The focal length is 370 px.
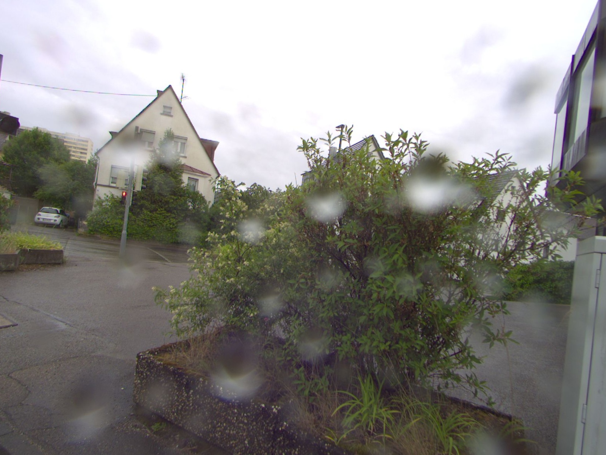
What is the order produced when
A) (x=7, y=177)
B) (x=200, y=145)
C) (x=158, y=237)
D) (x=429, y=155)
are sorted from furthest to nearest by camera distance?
(x=7, y=177), (x=200, y=145), (x=158, y=237), (x=429, y=155)

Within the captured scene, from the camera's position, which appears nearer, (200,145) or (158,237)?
(158,237)

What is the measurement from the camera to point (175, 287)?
7.54 metres

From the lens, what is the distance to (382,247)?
85.9 inches

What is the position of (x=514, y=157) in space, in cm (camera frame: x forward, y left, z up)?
(265, -145, 46)

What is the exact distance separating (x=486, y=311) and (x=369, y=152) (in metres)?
1.19

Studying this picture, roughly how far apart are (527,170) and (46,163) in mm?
42561

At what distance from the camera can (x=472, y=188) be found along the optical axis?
2.32 m

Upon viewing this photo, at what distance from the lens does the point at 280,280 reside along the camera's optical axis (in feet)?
10.4

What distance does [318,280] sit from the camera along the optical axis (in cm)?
249

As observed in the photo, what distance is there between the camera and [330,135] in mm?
2573

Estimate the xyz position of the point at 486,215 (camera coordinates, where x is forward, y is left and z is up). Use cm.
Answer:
(262, -125, 8)

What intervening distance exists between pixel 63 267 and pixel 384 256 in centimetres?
855

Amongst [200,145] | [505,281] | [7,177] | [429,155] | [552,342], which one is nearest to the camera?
[429,155]

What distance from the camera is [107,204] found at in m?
25.6

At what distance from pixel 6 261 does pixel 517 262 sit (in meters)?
8.12

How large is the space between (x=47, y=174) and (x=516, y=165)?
115 ft

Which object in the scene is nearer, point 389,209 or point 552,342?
point 389,209

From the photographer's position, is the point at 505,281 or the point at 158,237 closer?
the point at 505,281

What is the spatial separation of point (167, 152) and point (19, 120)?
20.0m

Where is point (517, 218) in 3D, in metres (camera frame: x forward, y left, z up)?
(2.34, -1.30, 0.05)

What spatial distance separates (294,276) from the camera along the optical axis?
2.75 meters

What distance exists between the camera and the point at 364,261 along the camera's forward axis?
7.71 ft
